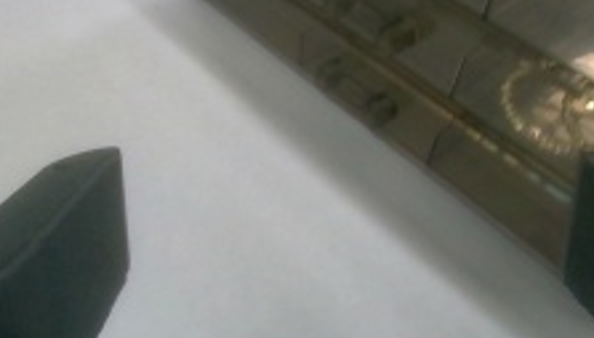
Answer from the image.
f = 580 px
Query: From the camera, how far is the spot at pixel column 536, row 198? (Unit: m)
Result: I'd estimate 0.192 m.
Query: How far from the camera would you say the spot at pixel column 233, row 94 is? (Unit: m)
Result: That's 0.244 m.
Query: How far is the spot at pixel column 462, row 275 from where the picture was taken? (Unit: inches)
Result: Its depth is about 7.8 in.
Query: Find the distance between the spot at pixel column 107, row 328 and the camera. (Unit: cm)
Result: Maybe 17.8 cm.
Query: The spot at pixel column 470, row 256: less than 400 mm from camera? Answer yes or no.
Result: yes
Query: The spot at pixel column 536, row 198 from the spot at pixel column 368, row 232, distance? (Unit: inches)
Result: About 2.2 in.
